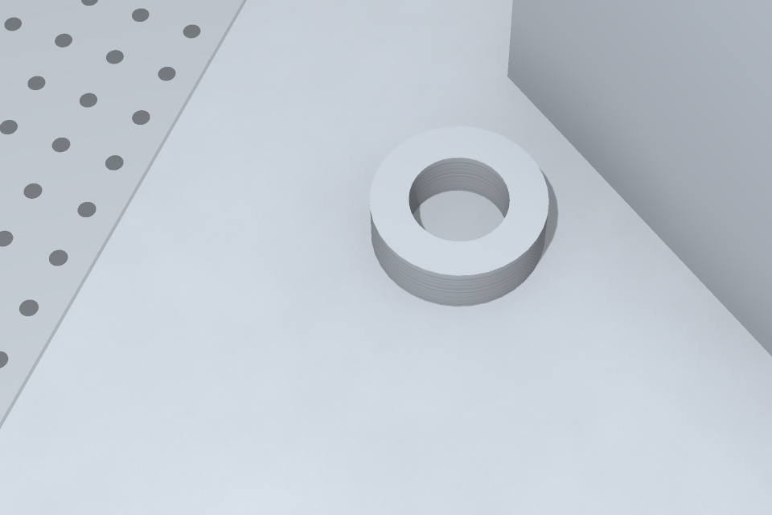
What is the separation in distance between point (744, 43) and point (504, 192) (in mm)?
118

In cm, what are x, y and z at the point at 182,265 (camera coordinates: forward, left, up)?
(56.8, 6.6, -0.2)

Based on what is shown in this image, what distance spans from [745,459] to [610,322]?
0.060 m

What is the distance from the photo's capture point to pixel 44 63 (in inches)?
62.52

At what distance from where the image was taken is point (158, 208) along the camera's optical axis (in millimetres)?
580

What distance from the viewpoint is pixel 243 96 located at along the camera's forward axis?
604 millimetres

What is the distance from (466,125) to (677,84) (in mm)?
104

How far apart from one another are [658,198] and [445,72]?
94 mm

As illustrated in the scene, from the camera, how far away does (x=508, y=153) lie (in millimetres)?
566

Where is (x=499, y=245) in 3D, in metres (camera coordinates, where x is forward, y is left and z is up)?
(0.548, -0.035, 0.004)

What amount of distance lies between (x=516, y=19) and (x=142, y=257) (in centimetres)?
14.5

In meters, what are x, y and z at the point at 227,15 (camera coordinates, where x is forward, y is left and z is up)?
(1.614, 0.145, 0.222)

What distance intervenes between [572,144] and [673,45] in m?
0.095

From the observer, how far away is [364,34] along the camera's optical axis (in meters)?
0.617

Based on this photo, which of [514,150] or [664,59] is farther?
[514,150]

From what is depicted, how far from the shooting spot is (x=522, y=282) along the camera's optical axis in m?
0.562

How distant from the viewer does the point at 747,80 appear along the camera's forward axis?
0.476m

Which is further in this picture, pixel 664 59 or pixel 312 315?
pixel 312 315

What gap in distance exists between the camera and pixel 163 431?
0.537 meters

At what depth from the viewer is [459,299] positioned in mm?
555
